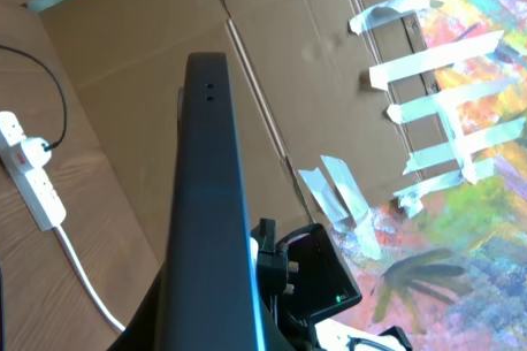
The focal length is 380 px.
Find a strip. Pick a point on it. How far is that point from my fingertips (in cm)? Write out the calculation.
Where the fingertips would meet: at (206, 276), depth ≈ 9.5 cm
Strip: at (453, 52), depth ≈ 93.0 cm
Ahead = object depth − fingertip depth = 93.0 − 9.5 = 83.5 cm
Right of the fingertips ≈ 61.2 cm
Down from the fingertips ≈ -26.5 cm
Total distance = √(ahead² + right² + down²) = √(83.5² + 61.2² + (-26.5)²) = 106.9 cm
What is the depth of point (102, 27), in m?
0.967
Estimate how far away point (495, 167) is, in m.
0.981
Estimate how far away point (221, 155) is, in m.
0.087
